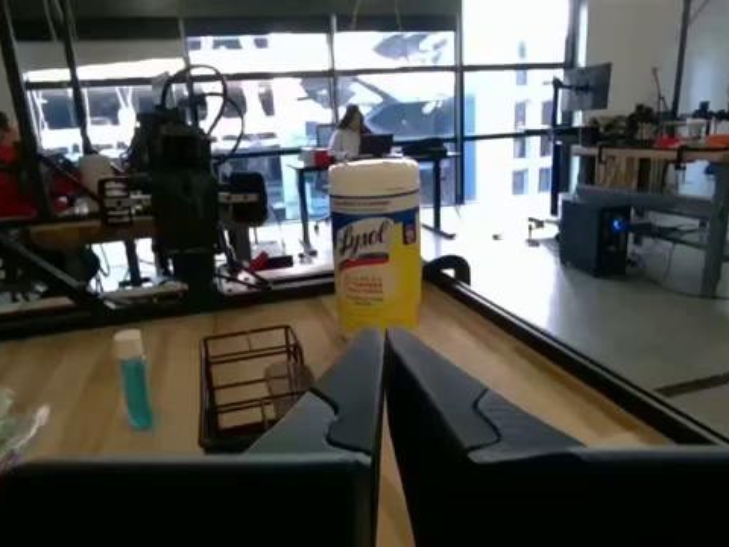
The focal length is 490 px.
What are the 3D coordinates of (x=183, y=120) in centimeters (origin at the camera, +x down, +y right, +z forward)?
(-17.7, -21.1, 56.4)

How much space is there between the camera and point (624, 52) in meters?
4.477

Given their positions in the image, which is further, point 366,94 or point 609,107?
point 366,94

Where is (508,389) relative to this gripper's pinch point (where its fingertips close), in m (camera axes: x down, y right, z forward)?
(0.095, 0.133, 0.378)

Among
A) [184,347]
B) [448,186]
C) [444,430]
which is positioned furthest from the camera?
[448,186]

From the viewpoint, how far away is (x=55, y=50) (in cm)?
354.5

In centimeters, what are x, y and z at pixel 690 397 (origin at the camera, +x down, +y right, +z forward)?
(48.3, 127.0, 197.4)

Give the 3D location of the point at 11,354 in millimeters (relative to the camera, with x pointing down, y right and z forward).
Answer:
(105, -454, 613)

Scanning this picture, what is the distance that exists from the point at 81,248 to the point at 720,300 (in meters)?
3.238

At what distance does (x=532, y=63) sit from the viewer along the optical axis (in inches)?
194.29

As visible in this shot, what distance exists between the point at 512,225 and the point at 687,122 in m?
1.483

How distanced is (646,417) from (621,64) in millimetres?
4982

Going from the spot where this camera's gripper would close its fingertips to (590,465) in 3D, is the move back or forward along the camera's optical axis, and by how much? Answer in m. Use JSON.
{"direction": "back", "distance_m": 0.070}

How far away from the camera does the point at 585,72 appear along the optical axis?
3763mm

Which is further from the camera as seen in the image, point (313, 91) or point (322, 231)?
point (313, 91)

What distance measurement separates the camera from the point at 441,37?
15.323 feet

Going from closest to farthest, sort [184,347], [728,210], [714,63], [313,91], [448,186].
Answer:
[184,347]
[728,210]
[714,63]
[313,91]
[448,186]

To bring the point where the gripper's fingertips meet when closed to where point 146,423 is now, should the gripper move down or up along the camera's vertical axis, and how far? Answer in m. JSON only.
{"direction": "down", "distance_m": 0.120}

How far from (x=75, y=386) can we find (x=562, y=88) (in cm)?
415.7

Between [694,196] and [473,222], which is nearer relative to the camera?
[694,196]

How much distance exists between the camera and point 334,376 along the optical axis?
0.266 ft

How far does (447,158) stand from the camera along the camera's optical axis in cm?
481.7

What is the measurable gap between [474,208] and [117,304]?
459.9 centimetres

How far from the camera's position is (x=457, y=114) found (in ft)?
15.929

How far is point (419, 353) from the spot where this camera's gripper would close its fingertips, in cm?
1.8

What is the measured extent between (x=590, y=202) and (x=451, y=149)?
1.929 m

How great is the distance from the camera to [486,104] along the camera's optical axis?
193.68 inches
